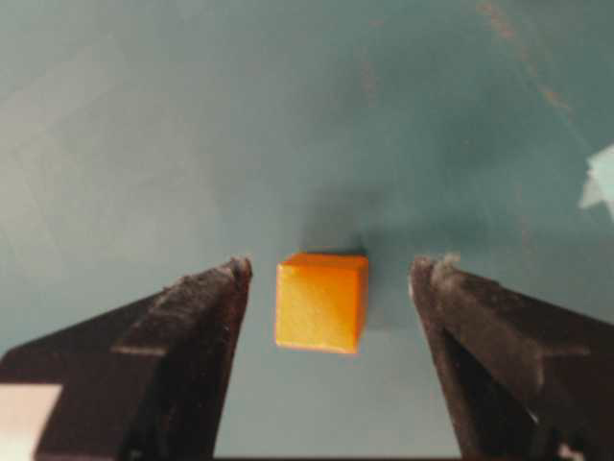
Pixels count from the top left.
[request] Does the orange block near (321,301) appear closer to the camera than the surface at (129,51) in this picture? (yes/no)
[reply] Yes.
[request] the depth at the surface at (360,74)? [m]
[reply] 0.194 m.
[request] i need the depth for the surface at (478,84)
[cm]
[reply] 18.7 cm.
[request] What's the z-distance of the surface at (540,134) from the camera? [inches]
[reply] 7.3 in.
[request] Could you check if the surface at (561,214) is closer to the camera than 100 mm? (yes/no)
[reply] No.
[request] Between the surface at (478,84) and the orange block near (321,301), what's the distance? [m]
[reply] 0.080 m.
